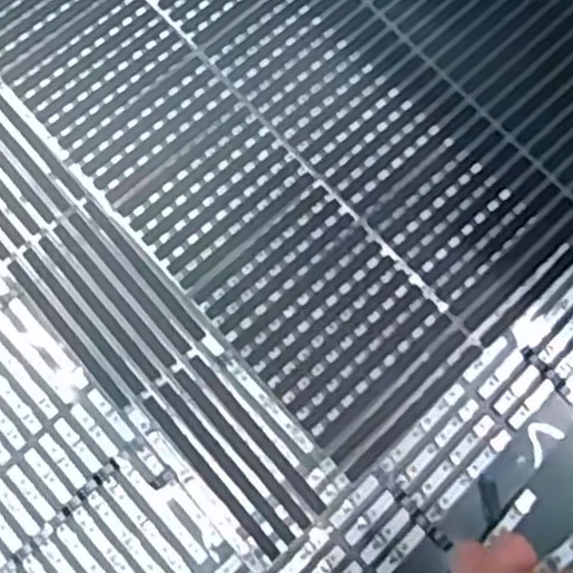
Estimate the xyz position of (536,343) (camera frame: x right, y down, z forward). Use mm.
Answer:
(79, 16, 276)

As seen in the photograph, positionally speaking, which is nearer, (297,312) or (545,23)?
(297,312)

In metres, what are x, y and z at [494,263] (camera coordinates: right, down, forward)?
(0.068, -0.009, 0.279)

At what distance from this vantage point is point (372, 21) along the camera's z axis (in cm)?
29.0

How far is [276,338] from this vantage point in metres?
0.263

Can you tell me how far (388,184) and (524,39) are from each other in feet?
0.262

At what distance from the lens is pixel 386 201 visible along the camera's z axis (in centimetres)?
27.8

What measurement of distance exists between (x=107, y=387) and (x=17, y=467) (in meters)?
0.036

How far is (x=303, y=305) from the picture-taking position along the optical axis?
0.876ft

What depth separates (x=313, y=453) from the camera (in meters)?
0.260

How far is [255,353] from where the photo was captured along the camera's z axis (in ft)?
0.858

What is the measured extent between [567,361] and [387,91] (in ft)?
0.351

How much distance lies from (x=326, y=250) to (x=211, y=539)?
0.097 meters

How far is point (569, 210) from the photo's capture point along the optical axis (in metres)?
0.288

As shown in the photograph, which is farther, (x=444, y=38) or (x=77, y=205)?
(x=444, y=38)

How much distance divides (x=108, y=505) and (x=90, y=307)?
0.061 m

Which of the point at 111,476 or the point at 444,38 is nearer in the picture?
the point at 111,476

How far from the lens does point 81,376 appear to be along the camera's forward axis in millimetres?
252

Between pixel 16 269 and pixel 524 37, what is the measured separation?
0.668 feet

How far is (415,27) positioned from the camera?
0.293 metres

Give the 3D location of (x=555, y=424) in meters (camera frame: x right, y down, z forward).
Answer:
(0.083, 0.041, 0.274)
